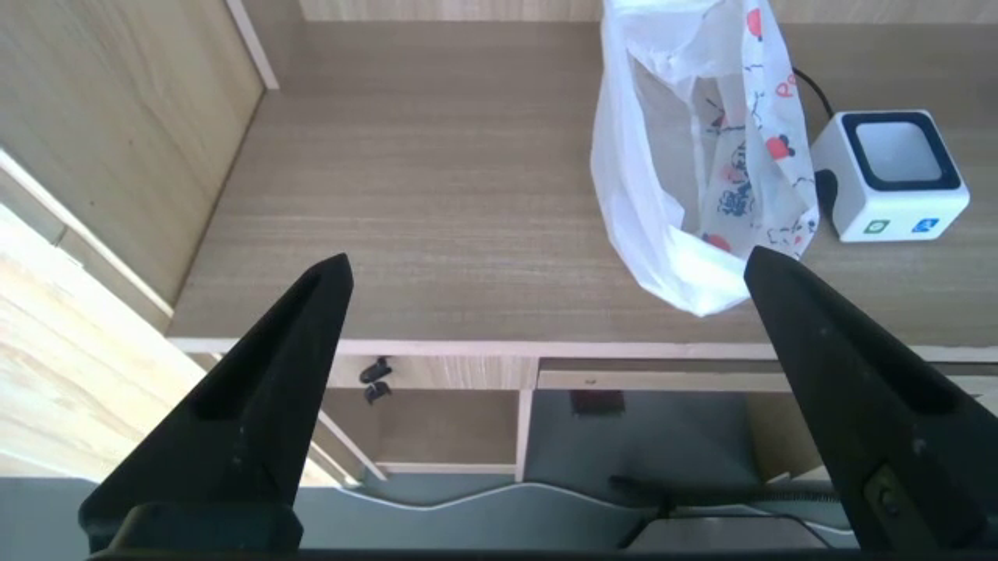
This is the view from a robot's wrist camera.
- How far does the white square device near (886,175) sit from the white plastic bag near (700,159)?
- 15.9 cm.
